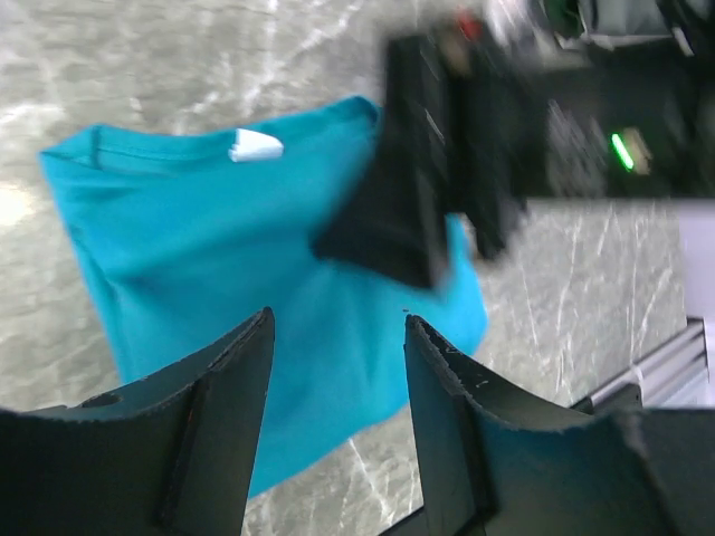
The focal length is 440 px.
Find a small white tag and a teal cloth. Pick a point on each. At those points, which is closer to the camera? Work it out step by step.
Small white tag: pixel (254, 145), depth ≈ 25.1 cm
Teal cloth: pixel (190, 237), depth ≈ 21.0 cm
Comparison: 21.0 < 25.1
Closer: teal cloth
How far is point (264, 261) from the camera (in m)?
0.234
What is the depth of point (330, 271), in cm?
24.8
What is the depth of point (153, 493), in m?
0.065
